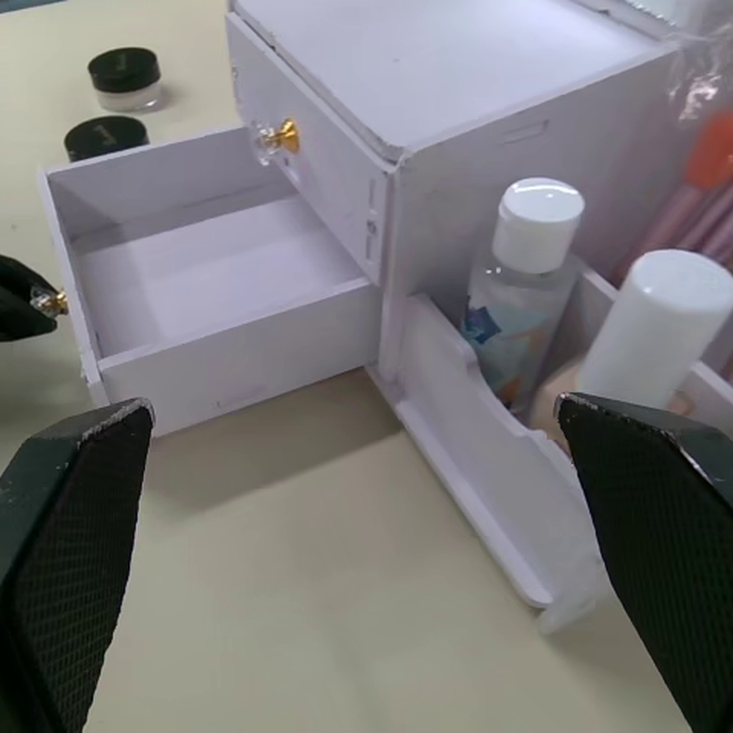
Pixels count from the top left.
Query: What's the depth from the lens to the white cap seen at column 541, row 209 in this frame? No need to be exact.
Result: approx. 170 mm
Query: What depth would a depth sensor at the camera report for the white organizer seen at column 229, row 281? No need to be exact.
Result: approx. 302 mm
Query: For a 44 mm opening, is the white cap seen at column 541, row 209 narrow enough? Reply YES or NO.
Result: YES
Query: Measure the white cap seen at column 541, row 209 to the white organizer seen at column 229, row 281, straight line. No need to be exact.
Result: approx. 169 mm
